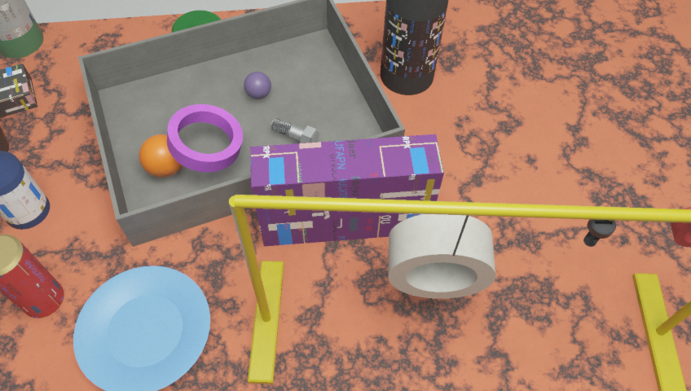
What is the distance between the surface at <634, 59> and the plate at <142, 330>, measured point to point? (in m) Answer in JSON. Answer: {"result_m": 0.877}
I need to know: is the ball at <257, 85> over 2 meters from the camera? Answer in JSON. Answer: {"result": false}
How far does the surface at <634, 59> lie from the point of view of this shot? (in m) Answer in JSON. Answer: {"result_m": 1.047}
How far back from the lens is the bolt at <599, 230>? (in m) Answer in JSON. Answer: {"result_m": 0.549}
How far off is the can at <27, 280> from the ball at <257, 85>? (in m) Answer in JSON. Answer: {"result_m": 0.424}
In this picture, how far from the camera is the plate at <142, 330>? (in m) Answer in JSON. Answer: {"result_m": 0.787}
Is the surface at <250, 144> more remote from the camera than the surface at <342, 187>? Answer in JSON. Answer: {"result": true}
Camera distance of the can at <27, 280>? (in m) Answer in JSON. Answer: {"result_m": 0.723}
